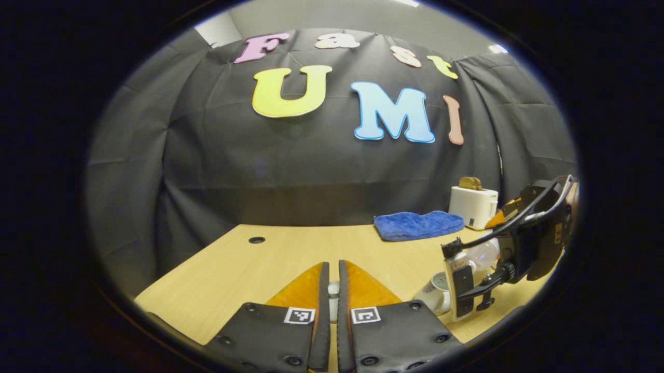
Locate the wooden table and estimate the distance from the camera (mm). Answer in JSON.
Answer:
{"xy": [233, 274], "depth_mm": 286}

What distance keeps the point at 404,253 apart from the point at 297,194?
0.45 m

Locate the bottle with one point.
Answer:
(482, 254)

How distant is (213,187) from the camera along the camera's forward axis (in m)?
0.58

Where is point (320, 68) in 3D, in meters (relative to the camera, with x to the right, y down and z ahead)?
(-0.048, -0.642, 0.553)

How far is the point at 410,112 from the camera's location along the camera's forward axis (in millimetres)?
611

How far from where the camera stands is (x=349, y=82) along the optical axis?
587 millimetres

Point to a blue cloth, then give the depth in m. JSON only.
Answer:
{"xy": [417, 225], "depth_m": 0.553}

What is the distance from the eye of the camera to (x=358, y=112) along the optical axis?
605 mm

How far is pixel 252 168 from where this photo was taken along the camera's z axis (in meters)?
0.59

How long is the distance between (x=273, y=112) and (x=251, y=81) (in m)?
0.25

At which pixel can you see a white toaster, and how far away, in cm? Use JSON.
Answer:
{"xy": [473, 206], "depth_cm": 47.3}

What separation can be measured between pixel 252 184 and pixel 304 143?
10.73 inches

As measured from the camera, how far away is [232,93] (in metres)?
0.51

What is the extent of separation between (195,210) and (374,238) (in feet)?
2.57

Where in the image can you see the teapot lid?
(333,292)

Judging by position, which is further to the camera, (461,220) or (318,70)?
(318,70)

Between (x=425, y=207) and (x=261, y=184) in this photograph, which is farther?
(x=425, y=207)

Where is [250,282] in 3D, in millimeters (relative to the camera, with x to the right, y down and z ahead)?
(-168, 216, 271)

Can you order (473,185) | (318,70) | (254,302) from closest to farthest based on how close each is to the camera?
(254,302) → (473,185) → (318,70)

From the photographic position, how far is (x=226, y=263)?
0.33 meters

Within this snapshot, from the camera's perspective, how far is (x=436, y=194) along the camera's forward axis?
2.203ft
